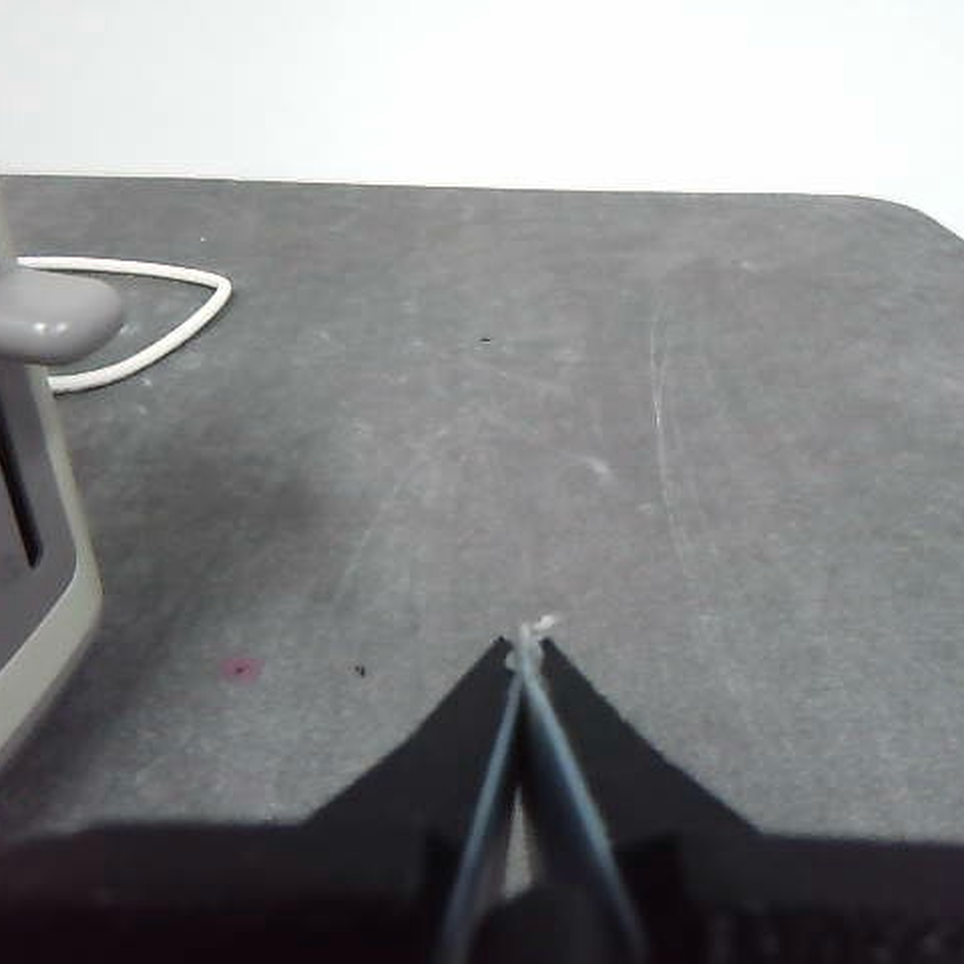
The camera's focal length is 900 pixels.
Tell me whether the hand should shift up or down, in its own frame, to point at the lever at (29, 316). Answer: up
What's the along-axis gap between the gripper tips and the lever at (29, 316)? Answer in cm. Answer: 7.1
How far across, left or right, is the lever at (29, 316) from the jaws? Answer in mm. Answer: 104 left
